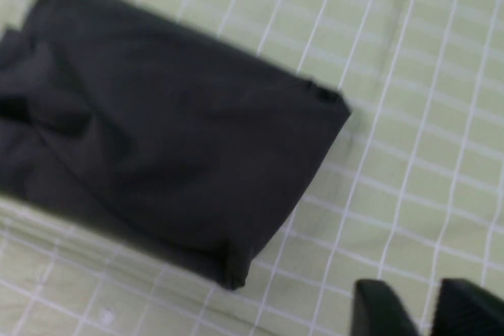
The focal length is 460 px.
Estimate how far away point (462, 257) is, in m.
0.468
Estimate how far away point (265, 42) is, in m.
0.523
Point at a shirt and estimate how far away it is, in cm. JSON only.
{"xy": [139, 143], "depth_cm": 42.6}
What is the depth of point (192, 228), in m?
0.411
